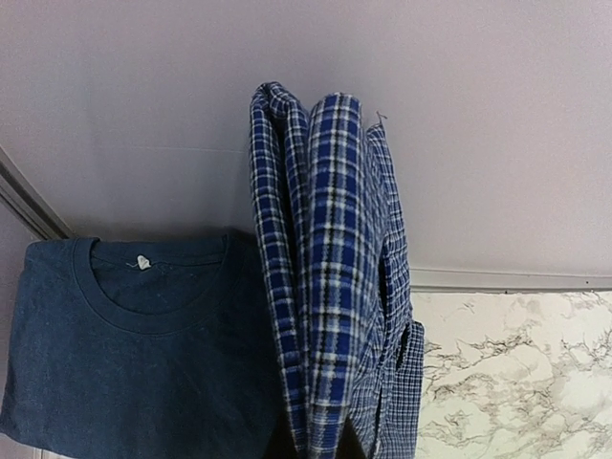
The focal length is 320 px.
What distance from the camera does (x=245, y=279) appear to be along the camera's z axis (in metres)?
0.288

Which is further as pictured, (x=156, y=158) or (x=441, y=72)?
(x=156, y=158)

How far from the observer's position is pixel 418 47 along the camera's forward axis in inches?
5.68

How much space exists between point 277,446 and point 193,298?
23.1cm

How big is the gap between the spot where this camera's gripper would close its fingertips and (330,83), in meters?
0.161

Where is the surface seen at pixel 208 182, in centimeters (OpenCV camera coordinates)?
(-8.5, -4.4, 25.5)

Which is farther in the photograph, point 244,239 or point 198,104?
point 244,239

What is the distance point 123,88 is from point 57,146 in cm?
10.8

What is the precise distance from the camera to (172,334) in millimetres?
254

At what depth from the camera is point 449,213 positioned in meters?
0.276

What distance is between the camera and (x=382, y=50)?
0.149 m

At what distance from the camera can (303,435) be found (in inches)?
2.54

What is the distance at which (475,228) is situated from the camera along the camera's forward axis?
294mm

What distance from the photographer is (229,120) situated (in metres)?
0.197

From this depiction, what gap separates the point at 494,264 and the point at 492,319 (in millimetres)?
70

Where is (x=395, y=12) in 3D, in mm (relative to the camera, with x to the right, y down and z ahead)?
(41, -109, 129)

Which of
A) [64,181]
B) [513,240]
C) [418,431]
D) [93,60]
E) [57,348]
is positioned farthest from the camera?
[513,240]

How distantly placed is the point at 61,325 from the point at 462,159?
1.238ft

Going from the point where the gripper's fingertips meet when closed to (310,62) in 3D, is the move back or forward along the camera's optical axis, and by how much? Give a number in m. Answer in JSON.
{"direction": "forward", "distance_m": 0.066}

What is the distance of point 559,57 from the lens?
5.10 inches

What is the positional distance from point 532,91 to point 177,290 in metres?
0.316

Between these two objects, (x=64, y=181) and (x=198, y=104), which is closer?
(x=198, y=104)

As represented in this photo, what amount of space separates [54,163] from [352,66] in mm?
275

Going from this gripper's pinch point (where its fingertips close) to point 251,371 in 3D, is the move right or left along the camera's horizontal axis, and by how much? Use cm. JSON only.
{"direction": "left", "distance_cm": 5.1}

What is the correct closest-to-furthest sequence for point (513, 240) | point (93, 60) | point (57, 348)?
point (93, 60), point (57, 348), point (513, 240)

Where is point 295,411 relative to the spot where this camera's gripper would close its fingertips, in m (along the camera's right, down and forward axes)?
(-0.005, -0.012, -0.024)

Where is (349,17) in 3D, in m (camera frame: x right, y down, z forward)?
(0.018, -0.108, 0.134)
